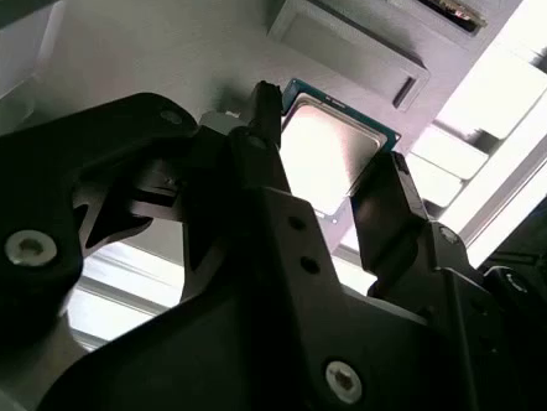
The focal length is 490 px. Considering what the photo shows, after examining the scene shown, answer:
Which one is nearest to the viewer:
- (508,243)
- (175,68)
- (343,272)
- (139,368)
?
(139,368)

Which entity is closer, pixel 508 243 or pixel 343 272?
pixel 343 272

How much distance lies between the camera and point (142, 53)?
180 mm

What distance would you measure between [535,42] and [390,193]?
0.098 m

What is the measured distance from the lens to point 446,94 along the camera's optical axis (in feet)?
0.613

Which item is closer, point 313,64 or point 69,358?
point 69,358

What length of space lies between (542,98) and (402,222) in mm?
110

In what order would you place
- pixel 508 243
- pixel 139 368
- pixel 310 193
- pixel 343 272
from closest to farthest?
pixel 139 368 → pixel 310 193 → pixel 343 272 → pixel 508 243

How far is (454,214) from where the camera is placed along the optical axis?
0.748 feet

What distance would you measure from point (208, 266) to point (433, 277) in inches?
1.85

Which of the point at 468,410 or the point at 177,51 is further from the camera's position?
the point at 177,51

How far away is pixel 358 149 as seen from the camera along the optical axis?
0.494 ft

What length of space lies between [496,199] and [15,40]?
0.204 m

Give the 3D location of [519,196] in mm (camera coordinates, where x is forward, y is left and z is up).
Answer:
(221, -113, 4)

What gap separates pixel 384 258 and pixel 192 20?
108 mm

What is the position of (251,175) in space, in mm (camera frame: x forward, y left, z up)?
(102, 4, 6)

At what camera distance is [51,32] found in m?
0.175

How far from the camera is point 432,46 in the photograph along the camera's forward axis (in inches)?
6.92

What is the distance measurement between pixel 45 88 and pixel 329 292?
15.9 cm

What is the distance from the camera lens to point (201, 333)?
0.070 m

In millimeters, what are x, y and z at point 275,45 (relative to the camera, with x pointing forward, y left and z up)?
(177, -1, 59)

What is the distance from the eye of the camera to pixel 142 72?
18.4cm

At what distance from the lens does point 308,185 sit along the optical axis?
160mm
